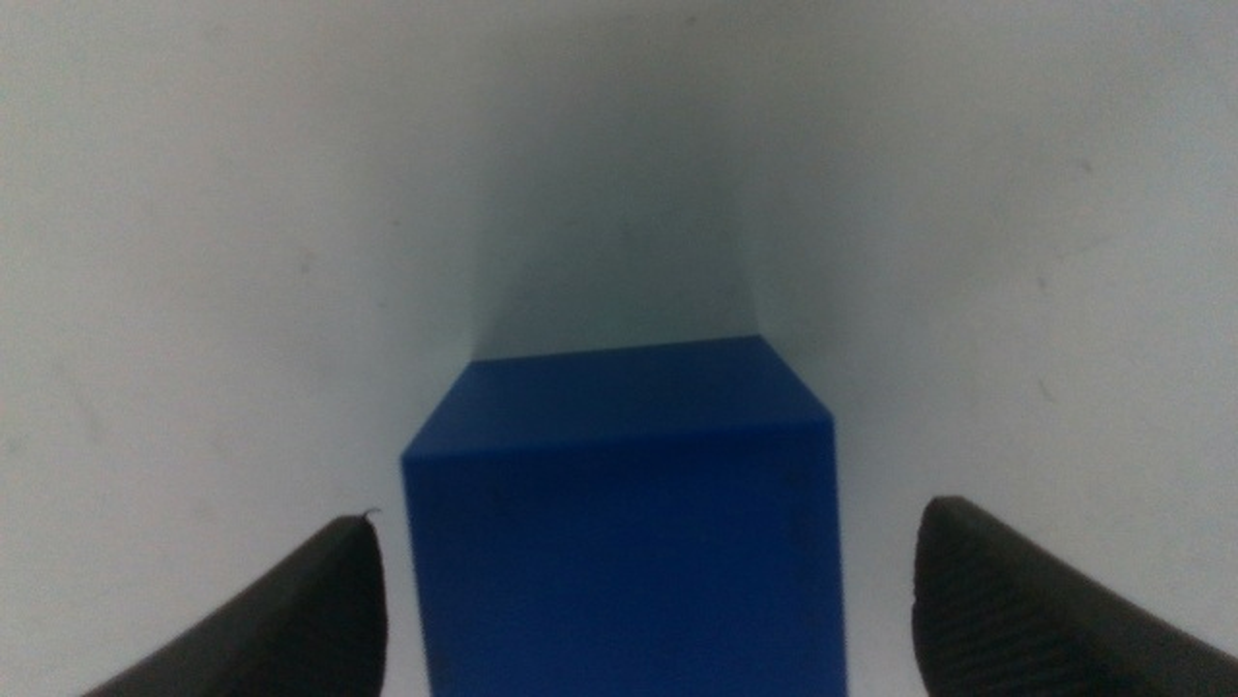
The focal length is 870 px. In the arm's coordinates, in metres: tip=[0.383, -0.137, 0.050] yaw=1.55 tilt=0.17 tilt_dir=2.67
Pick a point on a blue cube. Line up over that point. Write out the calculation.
Blue cube: pixel (623, 523)
Going straight down, the gripper lands at: (647, 577)
Gap right in the picture ≈ -0.004 m
Gap up in the picture ≈ 0.014 m
Picture right, in the arm's axes = (cos(yaw), sin(yaw)) = (cos(1.55), sin(1.55)) = (0.021, 1.000)
Picture up, in the arm's axes = (-sin(yaw), cos(yaw)) = (-1.000, 0.021)
Move = gap right * picture right + gap up * picture up = -0.004 * (0.021, 1.000) + 0.014 * (-1.000, 0.021) = (-0.014, -0.004) m
Goal = tip + move = (0.383, -0.137) + (-0.014, -0.004) = (0.369, -0.141) m
Length of the move = sqrt((-0.014)^2 + (-0.004)^2) = 0.015 m
Lined up before the move (within 0.02 m)? 0.015 < 0.02, so yes
